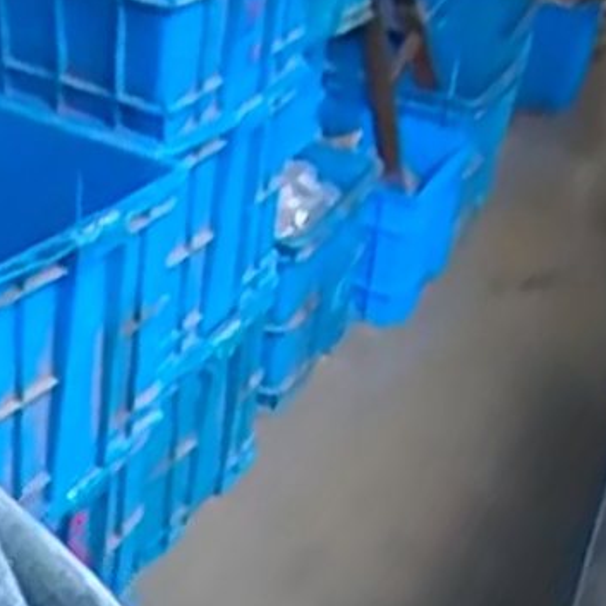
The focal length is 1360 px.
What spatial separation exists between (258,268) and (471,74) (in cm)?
51.8

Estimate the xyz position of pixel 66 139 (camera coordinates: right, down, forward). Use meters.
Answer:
(-0.264, -0.181, 1.517)

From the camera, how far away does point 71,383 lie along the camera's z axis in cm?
147.9

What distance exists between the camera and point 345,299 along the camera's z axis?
2316 mm

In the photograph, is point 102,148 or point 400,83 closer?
point 102,148

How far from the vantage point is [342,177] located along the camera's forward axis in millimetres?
2111

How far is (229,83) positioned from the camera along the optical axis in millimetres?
1513

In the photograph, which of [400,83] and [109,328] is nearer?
[109,328]

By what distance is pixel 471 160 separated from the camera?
2144mm

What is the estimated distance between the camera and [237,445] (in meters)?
2.168

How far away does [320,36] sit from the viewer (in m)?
1.739

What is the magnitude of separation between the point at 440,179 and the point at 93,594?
6.001 feet

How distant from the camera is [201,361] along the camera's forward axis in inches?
73.03

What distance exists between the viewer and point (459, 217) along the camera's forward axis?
222.0 centimetres

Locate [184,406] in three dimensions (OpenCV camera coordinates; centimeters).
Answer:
(-16.9, 14.7, 192.3)

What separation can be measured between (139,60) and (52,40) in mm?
119

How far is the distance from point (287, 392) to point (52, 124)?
0.940 m

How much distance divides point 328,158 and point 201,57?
2.259ft

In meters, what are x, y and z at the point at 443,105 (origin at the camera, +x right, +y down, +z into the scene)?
(0.213, -0.299, 2.104)

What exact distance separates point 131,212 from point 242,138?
0.766 feet
